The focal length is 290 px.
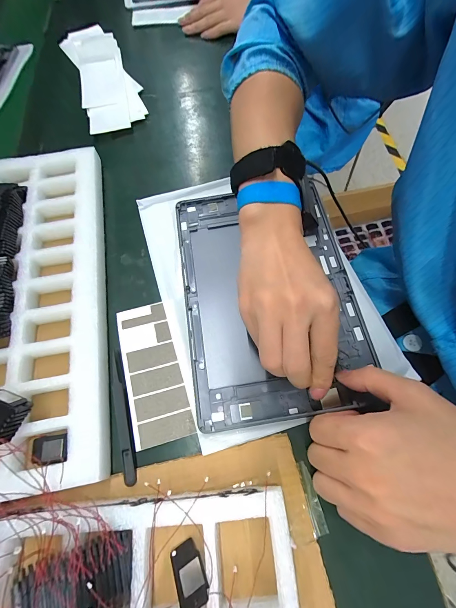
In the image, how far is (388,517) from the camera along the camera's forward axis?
0.176m

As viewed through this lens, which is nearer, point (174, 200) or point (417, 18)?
point (417, 18)

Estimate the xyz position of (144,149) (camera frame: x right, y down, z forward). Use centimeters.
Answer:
(-11.2, -20.7, 38.6)

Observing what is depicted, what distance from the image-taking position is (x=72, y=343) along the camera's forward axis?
263mm

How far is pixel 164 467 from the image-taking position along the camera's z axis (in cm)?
23.8

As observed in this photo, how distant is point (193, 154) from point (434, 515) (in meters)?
0.427

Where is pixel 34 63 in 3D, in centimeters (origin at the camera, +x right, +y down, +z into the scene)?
(-30.3, -37.7, 45.0)

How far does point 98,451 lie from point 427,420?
24.2 centimetres

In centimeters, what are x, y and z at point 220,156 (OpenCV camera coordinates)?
(-1.1, -19.9, 39.0)

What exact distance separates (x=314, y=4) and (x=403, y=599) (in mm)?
451

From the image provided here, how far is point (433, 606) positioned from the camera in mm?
204

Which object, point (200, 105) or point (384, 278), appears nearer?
point (384, 278)

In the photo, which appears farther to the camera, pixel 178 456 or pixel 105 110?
pixel 105 110

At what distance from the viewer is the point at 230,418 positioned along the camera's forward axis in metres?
0.251

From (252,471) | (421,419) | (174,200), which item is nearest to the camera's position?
(421,419)

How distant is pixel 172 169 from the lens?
0.379 m

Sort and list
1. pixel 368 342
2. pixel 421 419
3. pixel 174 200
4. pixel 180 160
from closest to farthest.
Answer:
pixel 421 419 < pixel 368 342 < pixel 174 200 < pixel 180 160

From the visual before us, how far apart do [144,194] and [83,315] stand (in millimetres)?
167

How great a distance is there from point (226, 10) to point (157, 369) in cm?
57.4

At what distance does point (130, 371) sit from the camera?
0.266 m

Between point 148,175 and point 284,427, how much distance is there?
0.333 m

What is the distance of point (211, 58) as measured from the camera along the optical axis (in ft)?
1.584

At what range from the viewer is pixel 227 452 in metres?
0.238
